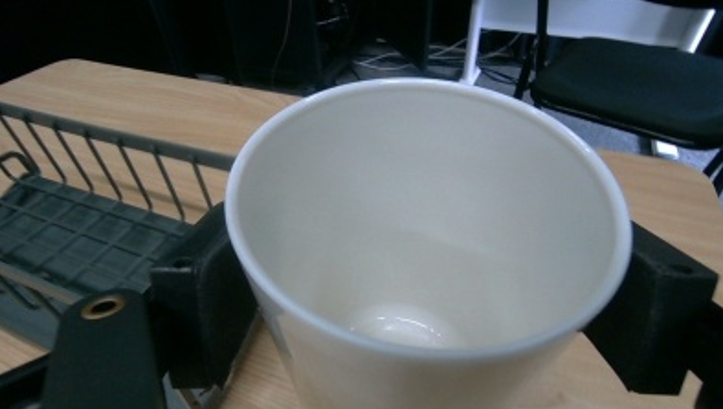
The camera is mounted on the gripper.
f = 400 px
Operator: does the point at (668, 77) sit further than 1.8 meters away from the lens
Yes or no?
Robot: No
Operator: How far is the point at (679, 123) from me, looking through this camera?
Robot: About 0.703 meters
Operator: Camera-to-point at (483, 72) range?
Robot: About 1.840 meters
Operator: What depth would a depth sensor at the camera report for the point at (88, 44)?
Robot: About 1.248 meters
